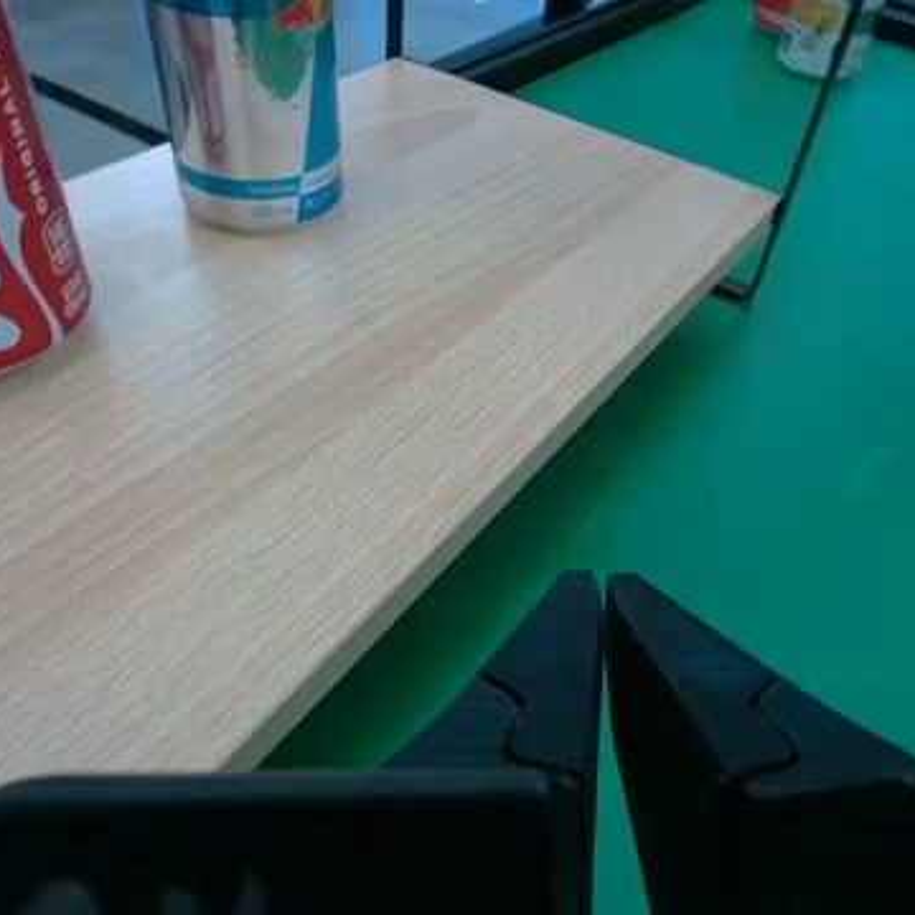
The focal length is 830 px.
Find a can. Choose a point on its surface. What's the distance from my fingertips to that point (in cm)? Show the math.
Where the fingertips would meet: pixel (599, 610), depth ≈ 11.0 cm
Can: pixel (242, 49), depth ≈ 23.3 cm
Forward = object depth − fingertip depth = 23.3 − 11.0 = 12.3 cm
Right of the fingertips ≈ -9.0 cm
Down from the fingertips ≈ -13.8 cm
Straight-line distance = √(forward² + right² + down²) = √(12.3² + (-9.0)² + (-13.8)²) = 20.6 cm
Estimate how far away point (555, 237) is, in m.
0.293
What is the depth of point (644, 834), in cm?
8.4
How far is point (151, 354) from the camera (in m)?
0.219
